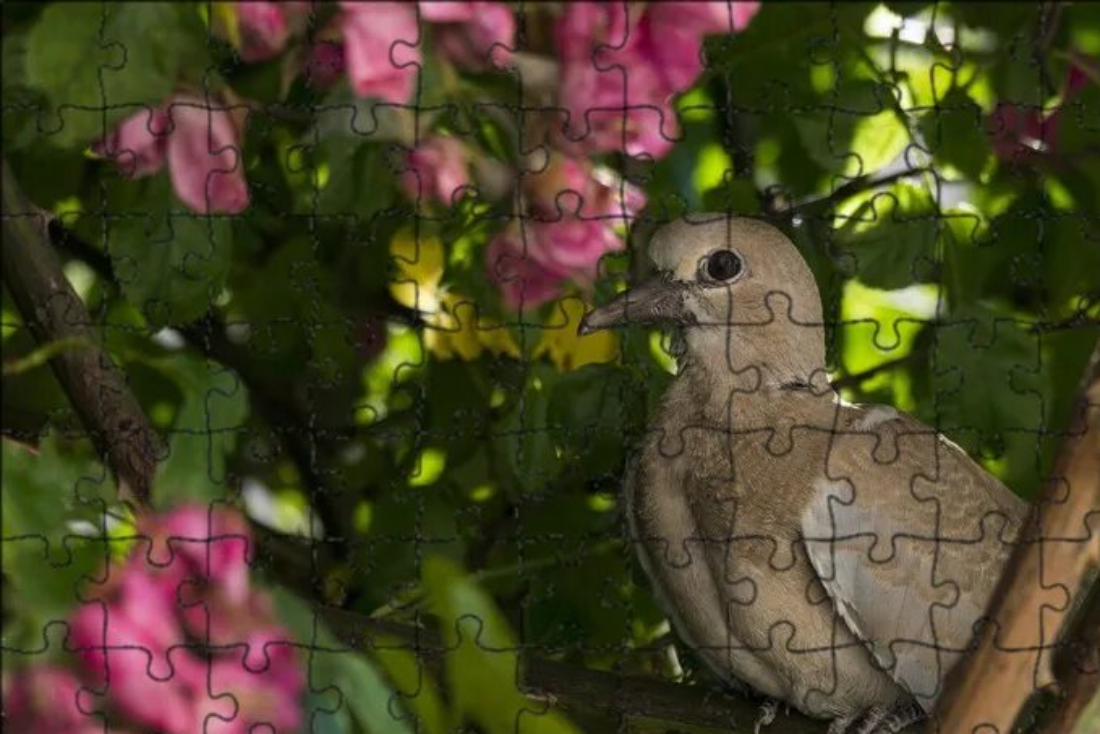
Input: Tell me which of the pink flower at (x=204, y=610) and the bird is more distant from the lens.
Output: The bird is more distant.
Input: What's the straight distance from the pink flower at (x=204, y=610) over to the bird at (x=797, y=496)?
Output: I'd say 30.2 centimeters.
